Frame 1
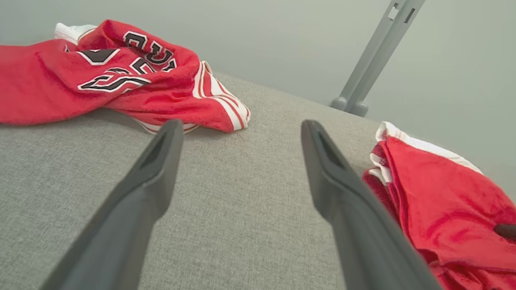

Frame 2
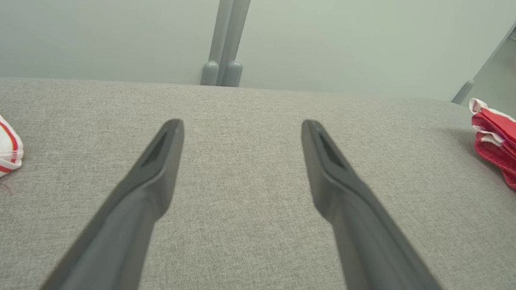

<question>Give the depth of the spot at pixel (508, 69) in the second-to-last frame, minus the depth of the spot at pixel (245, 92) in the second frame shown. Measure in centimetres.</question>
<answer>35</answer>
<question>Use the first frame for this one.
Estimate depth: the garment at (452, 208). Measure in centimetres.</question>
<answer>29</answer>
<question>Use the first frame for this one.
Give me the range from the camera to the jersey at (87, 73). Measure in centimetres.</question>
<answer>26</answer>
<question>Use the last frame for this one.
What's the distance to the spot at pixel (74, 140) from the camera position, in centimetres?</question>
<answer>23</answer>
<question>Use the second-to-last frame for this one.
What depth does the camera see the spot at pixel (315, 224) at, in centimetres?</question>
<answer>27</answer>
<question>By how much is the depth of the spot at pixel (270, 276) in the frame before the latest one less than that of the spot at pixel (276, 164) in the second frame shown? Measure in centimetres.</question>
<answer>6</answer>
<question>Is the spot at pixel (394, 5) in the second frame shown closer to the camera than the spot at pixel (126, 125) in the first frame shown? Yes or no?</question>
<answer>no</answer>
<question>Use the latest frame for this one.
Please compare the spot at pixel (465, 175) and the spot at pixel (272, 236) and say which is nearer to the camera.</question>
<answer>spot at pixel (272, 236)</answer>
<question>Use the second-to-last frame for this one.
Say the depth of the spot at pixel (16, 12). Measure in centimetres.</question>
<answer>59</answer>
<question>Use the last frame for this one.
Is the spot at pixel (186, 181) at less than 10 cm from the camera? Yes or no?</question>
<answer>no</answer>
